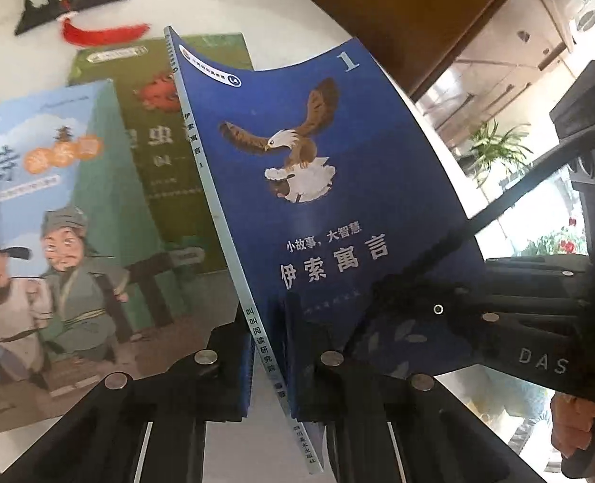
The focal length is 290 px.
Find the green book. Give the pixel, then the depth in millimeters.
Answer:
(158, 123), 181 millimeters

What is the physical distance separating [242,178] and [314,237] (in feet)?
0.16

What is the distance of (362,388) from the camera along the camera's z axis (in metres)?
0.07

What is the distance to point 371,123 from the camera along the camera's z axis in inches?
6.59

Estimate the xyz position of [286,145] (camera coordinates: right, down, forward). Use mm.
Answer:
(-6, -58, 170)

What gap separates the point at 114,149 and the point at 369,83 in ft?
0.57

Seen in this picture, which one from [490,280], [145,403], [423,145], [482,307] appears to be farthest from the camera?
[423,145]

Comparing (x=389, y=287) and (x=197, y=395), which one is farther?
(x=389, y=287)

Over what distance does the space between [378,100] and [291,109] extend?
0.06m

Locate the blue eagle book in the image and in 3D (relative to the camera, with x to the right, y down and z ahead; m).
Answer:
(320, 204), at (0.013, -0.021, 0.164)

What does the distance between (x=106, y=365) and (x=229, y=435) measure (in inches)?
3.26

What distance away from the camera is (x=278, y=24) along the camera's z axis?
264mm

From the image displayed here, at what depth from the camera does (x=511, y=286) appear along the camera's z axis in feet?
0.41

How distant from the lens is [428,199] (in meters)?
0.15

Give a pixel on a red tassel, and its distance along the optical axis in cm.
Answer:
(101, 33), 18.5 cm

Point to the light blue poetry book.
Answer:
[29,251]

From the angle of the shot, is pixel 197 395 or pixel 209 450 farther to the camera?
pixel 209 450

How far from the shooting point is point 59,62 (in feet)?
0.55

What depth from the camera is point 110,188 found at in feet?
0.49

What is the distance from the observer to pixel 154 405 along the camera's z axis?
0.200 feet

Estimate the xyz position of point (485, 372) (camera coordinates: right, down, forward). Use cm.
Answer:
(18.8, 13.0, 22.4)
